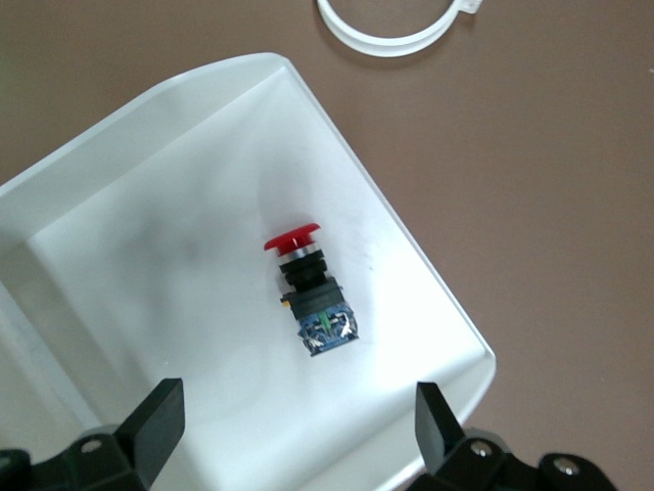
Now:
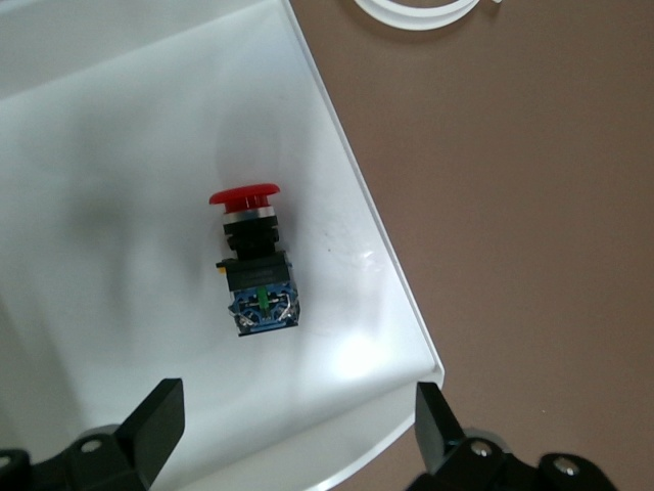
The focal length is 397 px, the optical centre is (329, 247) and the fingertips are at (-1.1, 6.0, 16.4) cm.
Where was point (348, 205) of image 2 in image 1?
[379, 225]
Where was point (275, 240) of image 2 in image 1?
[324, 270]
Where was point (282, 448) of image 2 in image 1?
[366, 448]
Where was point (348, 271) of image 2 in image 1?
[390, 283]
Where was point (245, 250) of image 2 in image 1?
[302, 282]
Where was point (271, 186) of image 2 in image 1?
[312, 225]
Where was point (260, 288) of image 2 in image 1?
[320, 313]
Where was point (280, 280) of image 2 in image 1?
[336, 302]
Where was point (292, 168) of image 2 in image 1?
[325, 205]
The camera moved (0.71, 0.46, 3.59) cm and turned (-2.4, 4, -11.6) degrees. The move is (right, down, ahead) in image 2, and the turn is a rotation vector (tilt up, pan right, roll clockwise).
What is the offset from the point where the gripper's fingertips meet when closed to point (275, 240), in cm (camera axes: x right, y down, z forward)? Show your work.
Match in image 1: (324, 270)
Lens distortion: small
Without the rotation = (324, 270) rotated by (2.4, -4, 11.6) degrees = (294, 249)
Shift in x = 294 − 275 = 19 px
Pixels from centre = 294 − 329 = -35 px
Depth = (focal length × move right − pixels from centre × move ahead) / shift = (397 × 0.71 − (-35) × 3.59) / 19 = (281.87 − (-125.65)) / 19 = 407.52 / 19 = 21.4 cm
Right of the camera = (x − centre x) × depth / focal length = (275 − 329) × 21.4 / 397 = -2.9 cm
Down from the camera = (y − centre y) × depth / focal length = (240 − 247) × 21.4 / 397 = -0.4 cm
Offset = (right, down, depth) − fingertips = (-2.9, -0.4, 21.4) − (-1.1, 6.0, 16.4) = (-1.8, -6.4, 5.0) cm
Is that point where the fingertips would close? no
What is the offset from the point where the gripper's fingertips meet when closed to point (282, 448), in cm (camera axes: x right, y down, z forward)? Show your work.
Match in image 1: (366, 448)
Lens distortion: small
Without the rotation = (366, 448) rotated by (2.4, -4, 11.6) degrees = (299, 428)
Shift in y = 428 − 448 = -20 px
Pixels from centre = 428 − 247 = 181 px
Depth = (focal length × move down − pixels from centre × move ahead) / shift = (397 × 0.46 − 181 × 3.59) / (-20) = (182.62 − 649.79) / (-20) = -467.17 / (-20) = 23.4 cm
Right of the camera ≈ -2.8 cm
Down from the camera ≈ 12.0 cm
Offset = (right, down, depth) − fingertips = (-2.8, 12.0, 23.4) − (-1.1, 6.0, 16.4) = (-1.7, 6.0, 7.0) cm
Is that point where the fingertips would close? no
